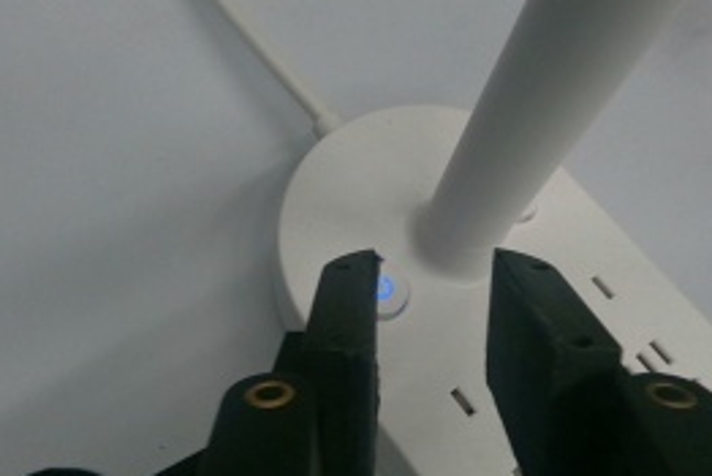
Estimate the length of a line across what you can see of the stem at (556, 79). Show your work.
Physical size ≈ 2.0 cm
Opposite edges: (507, 42), (596, 110)
Apparent size = sqrt((596 - 507)^2 + (110 - 42)^2) = 112 px
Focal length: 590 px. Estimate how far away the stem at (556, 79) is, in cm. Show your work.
Depth = focal length * physical size / apparent size = 590 * 2.0 / 112 = 10.5 cm
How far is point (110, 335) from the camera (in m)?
0.175
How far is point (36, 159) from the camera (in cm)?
19.5
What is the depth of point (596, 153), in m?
0.236
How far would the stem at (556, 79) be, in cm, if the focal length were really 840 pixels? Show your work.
Depth = focal length * physical size / apparent size = 840 * 2.0 / 112 = 15.0 cm
